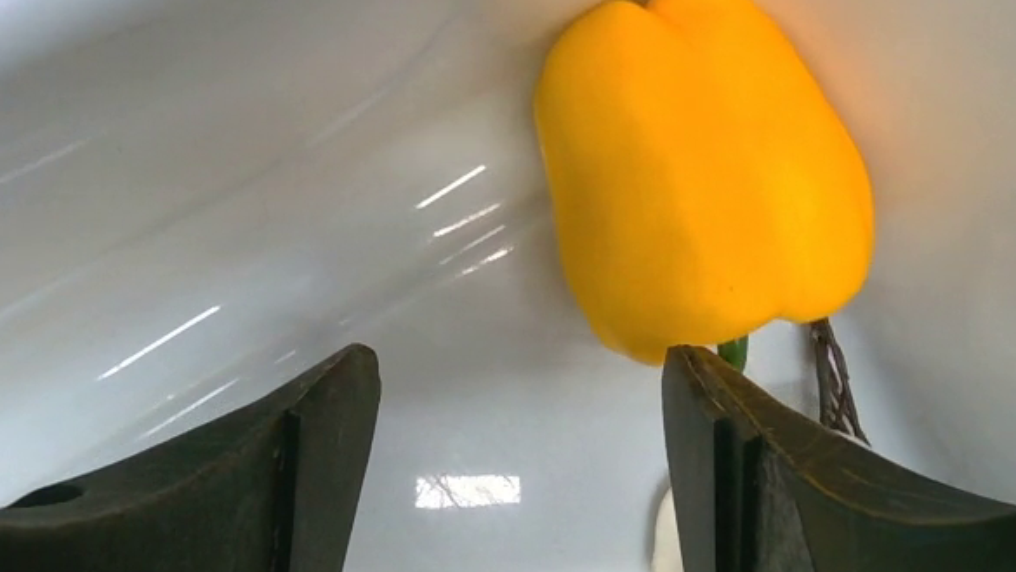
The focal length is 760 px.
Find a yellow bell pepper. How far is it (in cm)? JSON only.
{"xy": [700, 178], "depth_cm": 16.3}
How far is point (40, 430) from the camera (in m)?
0.180
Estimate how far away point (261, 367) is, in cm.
19.2
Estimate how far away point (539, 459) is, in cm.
21.4
